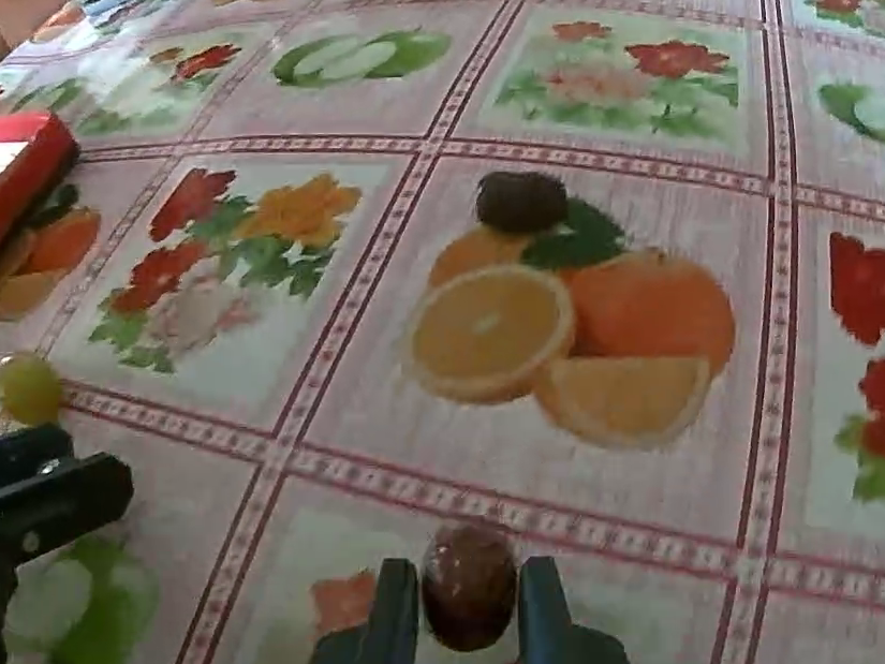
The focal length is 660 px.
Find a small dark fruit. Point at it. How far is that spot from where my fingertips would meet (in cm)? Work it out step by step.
Where the fingertips would meet: at (468, 597), depth ≈ 12.9 cm
Small dark fruit: at (520, 204), depth ≈ 18.1 cm
Forward = object depth - fingertip depth = 18.1 - 12.9 = 5.2 cm
Right of the fingertips ≈ 1.5 cm
Down from the fingertips ≈ -9.6 cm
Total distance = sqrt(forward^2 + right^2 + down^2) = sqrt(5.2^2 + 1.5^2 + (-9.6)^2) = 11.0 cm
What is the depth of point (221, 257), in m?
0.209
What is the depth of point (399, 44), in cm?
25.8
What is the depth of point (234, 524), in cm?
16.0
